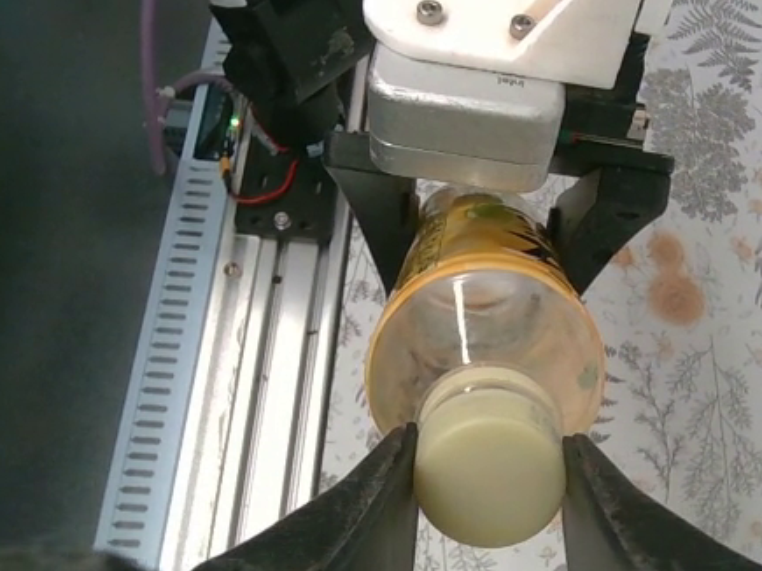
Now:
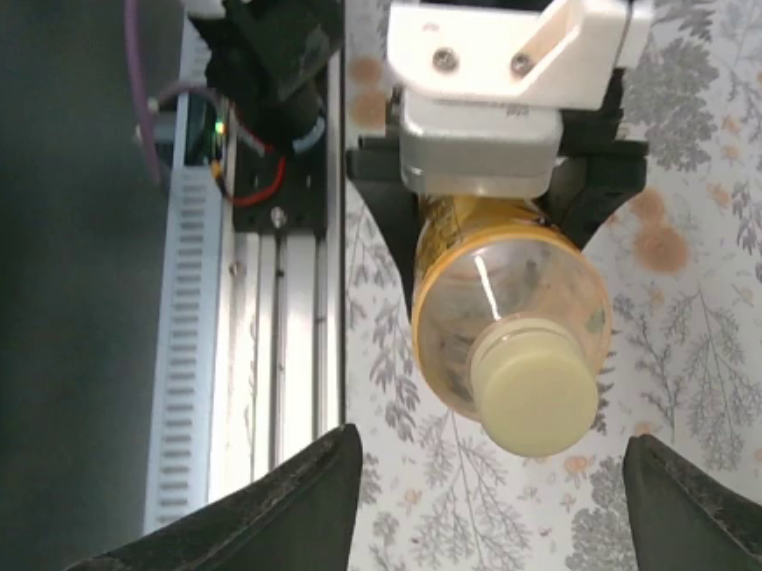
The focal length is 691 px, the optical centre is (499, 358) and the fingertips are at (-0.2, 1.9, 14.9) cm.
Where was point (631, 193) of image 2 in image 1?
[649, 217]
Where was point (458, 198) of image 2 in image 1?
[450, 216]
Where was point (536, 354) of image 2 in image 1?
[494, 420]
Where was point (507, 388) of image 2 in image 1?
[453, 455]
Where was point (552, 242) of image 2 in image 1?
[543, 279]
